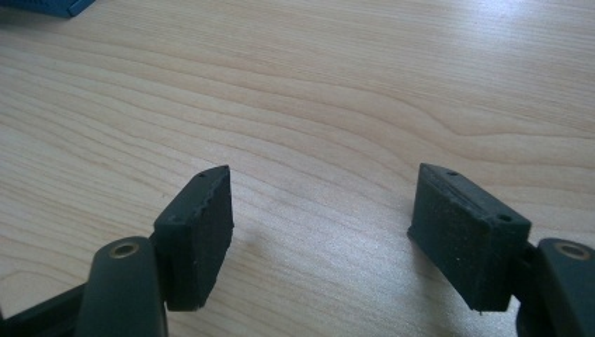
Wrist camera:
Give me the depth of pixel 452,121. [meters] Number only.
0.127

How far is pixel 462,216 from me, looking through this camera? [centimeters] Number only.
6.9

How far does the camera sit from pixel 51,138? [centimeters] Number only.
15.7

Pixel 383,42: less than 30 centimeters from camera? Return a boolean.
true

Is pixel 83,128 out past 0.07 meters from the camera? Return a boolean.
true

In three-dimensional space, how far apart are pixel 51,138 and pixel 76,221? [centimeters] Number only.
5.9

